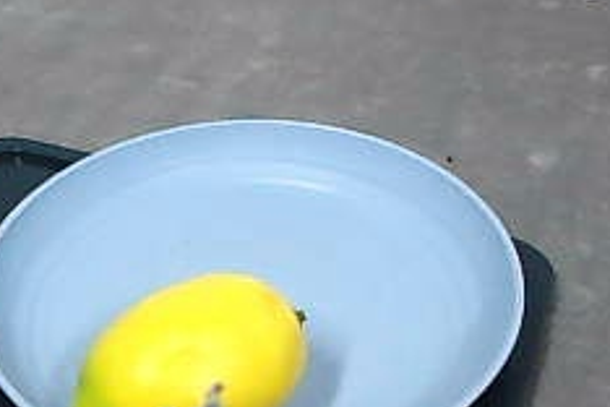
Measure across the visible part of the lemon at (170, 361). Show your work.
True size ≈ 7.6 cm
Edge pixels: (78, 377), (307, 339)
Size in pixels = sqrt((307 - 78)^2 + (377 - 339)^2) = 232 px
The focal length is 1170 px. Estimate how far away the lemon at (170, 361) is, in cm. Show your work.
Depth = focal length * true size / size in pixels = 1170 * 7.6 / 232 = 38.3 cm
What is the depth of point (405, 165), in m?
0.479
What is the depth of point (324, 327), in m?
0.441
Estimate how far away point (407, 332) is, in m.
0.431
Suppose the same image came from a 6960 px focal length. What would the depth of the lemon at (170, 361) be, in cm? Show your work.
Depth = focal length * true size / size in pixels = 6960 * 7.6 / 232 = 228.0 cm
